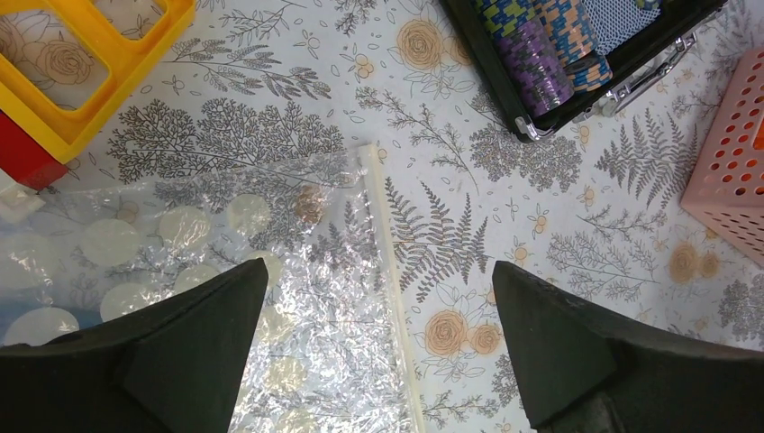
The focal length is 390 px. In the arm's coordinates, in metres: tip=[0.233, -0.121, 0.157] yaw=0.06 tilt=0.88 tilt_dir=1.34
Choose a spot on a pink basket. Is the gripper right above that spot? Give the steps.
Pink basket: at (723, 198)
Going straight down, the gripper lands at: (315, 237)
Gap right in the image ≈ 0.381 m
Gap up in the image ≈ 0.029 m
Image right, in the arm's axes = (cos(yaw), sin(yaw)) = (cos(0.06), sin(0.06)) = (0.998, 0.060)
Image up, in the arm's axes = (-sin(yaw), cos(yaw)) = (-0.060, 0.998)
Move = gap right × image right + gap up × image up = 0.381 × (0.998, 0.060) + 0.029 × (-0.060, 0.998) = (0.378, 0.052) m
Goal = tip + move = (0.233, -0.121) + (0.378, 0.052) = (0.611, -0.069) m
Distance to move = √(0.378² + 0.052²) = 0.382 m
Lined up (within 0.02 m)? 0.382 ≥ 0.02, so no
